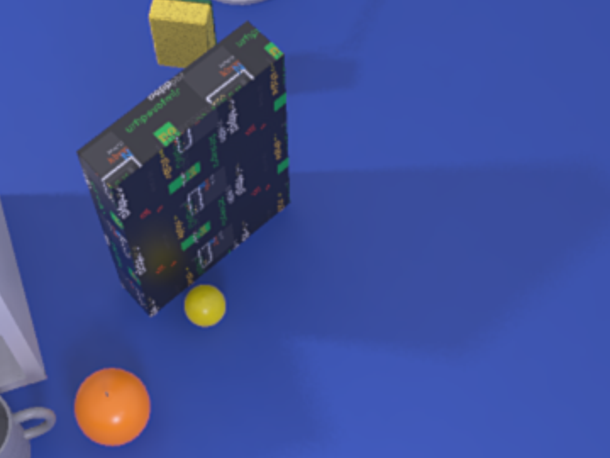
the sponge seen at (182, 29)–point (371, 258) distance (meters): 0.32
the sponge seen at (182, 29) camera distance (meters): 1.34
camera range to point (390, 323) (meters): 1.36
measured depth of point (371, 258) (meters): 1.39
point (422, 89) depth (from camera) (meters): 1.48
